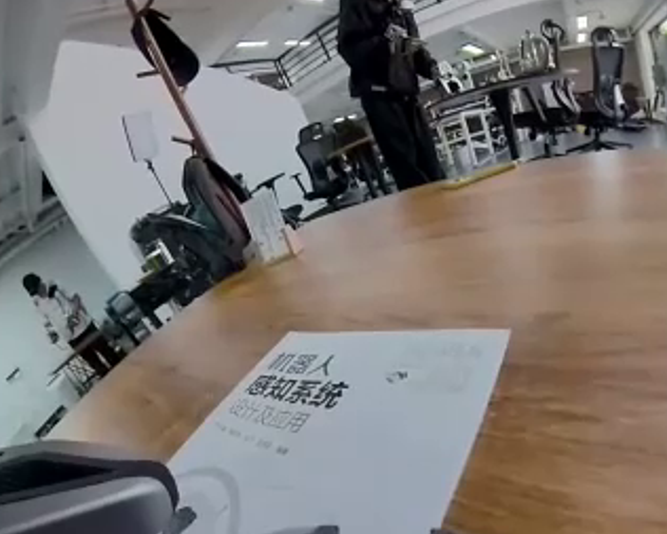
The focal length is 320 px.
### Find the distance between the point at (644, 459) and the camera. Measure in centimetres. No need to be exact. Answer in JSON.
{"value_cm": 7}

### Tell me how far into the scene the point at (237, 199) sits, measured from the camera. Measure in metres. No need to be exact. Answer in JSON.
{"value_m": 1.00}

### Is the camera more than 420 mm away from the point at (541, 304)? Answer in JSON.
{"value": false}

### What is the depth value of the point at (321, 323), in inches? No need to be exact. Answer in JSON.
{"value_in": 12}

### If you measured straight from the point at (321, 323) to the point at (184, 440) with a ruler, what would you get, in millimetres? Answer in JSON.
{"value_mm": 155}

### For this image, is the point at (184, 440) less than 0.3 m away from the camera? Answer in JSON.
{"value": true}

